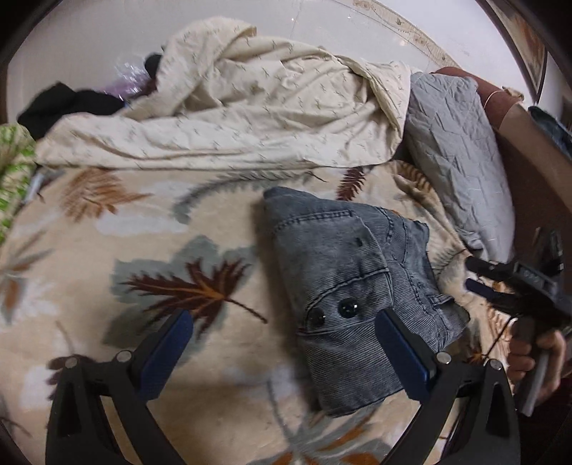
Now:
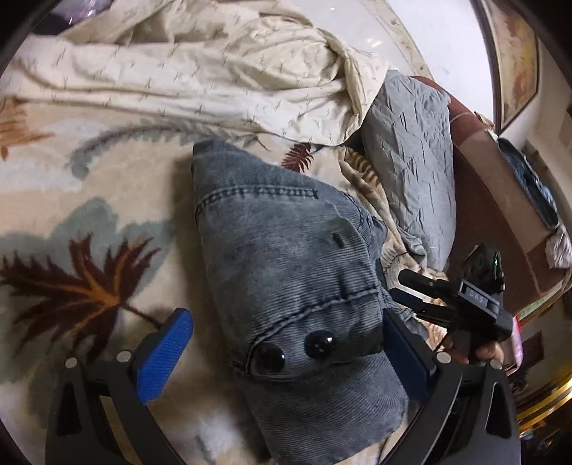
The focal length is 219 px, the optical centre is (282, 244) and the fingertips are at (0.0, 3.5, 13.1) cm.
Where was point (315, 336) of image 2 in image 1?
[344, 302]
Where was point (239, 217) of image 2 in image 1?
[297, 237]
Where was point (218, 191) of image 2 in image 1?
[283, 222]
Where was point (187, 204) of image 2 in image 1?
[265, 233]
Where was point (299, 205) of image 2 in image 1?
[336, 223]
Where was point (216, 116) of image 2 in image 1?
[275, 163]
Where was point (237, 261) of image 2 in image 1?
[298, 263]
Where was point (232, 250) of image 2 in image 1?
[294, 257]
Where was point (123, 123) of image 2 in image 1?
[205, 180]
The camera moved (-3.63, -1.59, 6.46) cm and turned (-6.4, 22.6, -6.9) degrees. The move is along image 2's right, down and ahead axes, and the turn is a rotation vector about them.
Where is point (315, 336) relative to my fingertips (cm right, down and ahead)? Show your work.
Match in image 1: (344, 302)
Lens distortion: small
Corrected for the turn = (344, 302) rotated by (6.4, -22.6, 6.9) degrees = (250, 277)
Disparity in x = 250 - 315 = -65 px
Pixels from centre = 250 - 282 = -32 px
Depth = (focal length * move right - pixels from centre * move ahead) / disparity = (219 * (-3.63) - (-32) * 6.46) / (-65) = (-794.97 - (-206.72)) / (-65) = -588.25 / (-65) = 9.1 cm
Right of the camera ≈ 1.5 cm
Down from the camera ≈ 4.1 cm
Offset = (right, down, depth) - fingertips = (1.5, 4.1, 9.1) - (0.0, 3.5, 13.1) = (1.5, 0.6, -4.0) cm
Between the fingers? maybe
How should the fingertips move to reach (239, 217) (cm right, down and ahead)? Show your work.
Match in image 1: (297, 237)
Lens distortion: small
Corrected for the turn = (297, 237) rotated by (6.4, -22.6, 6.9) degrees = (210, 208)
Disparity in x = 210 - 239 = -29 px
Pixels from centre = 210 - 282 = -72 px
Depth = (focal length * move right - pixels from centre * move ahead) / disparity = (219 * (-3.63) - (-72) * 6.46) / (-29) = (-794.97 - (-465.12)) / (-29) = -329.85 / (-29) = 11.4 cm
Right of the camera = (x - centre x) * depth / focal length = (239 - 282) * 11.4 / 219 = -2.2 cm
Down from the camera = (y - centre y) * depth / focal length = (217 - 244) * 11.4 / 219 = -1.4 cm
Offset = (right, down, depth) - fingertips = (-2.2, -1.4, 11.4) - (0.0, 3.5, 13.1) = (-2.2, -4.9, -1.7) cm
Between the fingers? no
